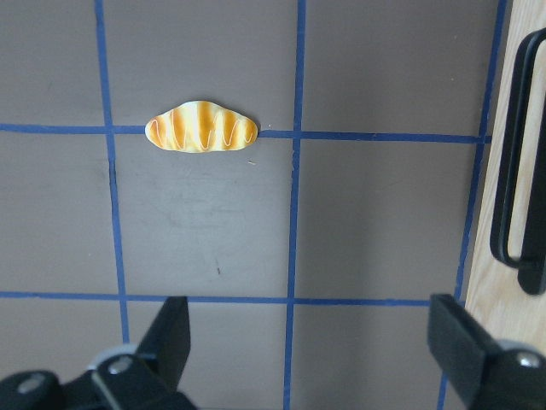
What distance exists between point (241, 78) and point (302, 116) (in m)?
0.09

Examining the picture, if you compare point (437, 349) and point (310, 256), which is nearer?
point (437, 349)

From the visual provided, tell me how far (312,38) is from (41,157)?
1.232 feet

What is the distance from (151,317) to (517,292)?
0.46 meters

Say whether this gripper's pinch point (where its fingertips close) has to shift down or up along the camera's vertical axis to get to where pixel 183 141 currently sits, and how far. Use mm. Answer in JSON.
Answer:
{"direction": "up", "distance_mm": 115}

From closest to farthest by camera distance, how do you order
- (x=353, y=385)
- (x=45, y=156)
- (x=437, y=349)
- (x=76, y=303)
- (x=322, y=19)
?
(x=437, y=349) → (x=322, y=19) → (x=45, y=156) → (x=76, y=303) → (x=353, y=385)

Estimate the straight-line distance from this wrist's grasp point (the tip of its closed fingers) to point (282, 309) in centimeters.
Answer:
43.2

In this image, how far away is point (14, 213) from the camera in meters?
0.53

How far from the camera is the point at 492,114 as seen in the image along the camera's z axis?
50.8 centimetres

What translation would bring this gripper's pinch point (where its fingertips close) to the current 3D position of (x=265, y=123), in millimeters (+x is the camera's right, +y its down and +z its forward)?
(-30, -140, 348)

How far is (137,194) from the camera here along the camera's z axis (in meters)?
0.53

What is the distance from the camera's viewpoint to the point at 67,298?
1.864 ft

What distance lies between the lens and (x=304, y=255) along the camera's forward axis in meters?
0.56

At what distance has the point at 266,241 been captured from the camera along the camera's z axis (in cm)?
54.8

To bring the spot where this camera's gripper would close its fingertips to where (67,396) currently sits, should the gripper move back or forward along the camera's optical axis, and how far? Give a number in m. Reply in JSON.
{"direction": "back", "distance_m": 0.064}

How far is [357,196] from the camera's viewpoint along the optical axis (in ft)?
1.75

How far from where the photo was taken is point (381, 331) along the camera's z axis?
1.927 ft

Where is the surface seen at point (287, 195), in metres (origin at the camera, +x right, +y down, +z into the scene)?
(0.009, -0.011, 0.532)

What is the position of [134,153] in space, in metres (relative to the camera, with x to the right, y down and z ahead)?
(-0.188, -0.065, 0.514)

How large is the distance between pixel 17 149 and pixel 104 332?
0.28m

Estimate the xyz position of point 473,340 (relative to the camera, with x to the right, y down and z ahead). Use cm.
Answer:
(5.3, 3.8, 11.0)

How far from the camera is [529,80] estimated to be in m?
0.30

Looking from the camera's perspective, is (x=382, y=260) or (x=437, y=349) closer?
(x=437, y=349)

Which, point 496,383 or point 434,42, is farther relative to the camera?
point 434,42

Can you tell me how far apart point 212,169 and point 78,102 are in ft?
0.61

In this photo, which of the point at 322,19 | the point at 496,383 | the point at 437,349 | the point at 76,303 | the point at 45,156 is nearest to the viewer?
the point at 496,383

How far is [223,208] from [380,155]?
21.9 cm
